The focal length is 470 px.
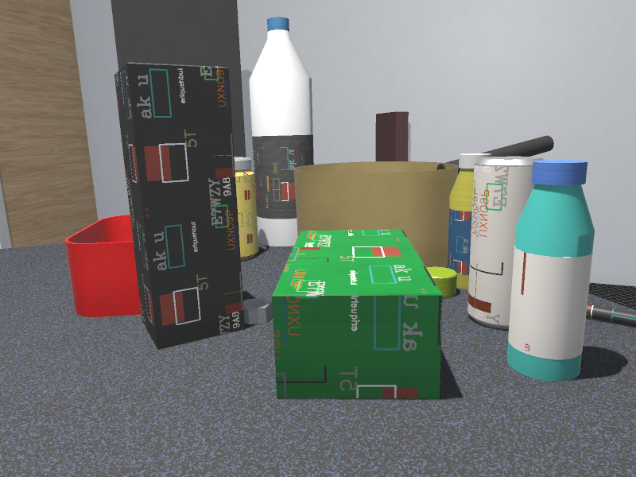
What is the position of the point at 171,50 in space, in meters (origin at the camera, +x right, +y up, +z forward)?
(-0.689, 0.883, 2.212)

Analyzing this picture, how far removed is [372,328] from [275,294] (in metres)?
0.060

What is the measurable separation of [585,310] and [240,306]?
24.7cm

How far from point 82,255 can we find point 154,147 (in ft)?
0.482

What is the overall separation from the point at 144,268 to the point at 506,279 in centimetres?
27.9

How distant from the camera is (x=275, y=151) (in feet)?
2.117

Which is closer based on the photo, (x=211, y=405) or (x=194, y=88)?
(x=211, y=405)

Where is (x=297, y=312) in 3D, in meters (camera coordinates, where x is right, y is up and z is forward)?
(-0.012, -0.043, 0.273)

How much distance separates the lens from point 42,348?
0.363m

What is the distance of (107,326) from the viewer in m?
0.403

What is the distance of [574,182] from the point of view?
0.909 ft

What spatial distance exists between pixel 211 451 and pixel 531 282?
8.27 inches

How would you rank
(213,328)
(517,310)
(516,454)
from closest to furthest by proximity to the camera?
1. (516,454)
2. (517,310)
3. (213,328)

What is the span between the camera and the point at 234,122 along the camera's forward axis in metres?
2.366

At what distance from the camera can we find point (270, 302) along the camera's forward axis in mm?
411

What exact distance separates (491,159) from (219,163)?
0.206 m

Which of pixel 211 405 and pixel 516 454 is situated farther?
pixel 211 405

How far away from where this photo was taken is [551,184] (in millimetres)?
281

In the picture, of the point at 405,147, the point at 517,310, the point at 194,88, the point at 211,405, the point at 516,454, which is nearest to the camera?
the point at 516,454

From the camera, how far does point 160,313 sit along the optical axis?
352mm

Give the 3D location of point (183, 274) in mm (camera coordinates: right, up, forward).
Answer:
(-102, -27, 355)

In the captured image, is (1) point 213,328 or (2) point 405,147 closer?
(1) point 213,328

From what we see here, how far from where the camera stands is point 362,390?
0.281 m
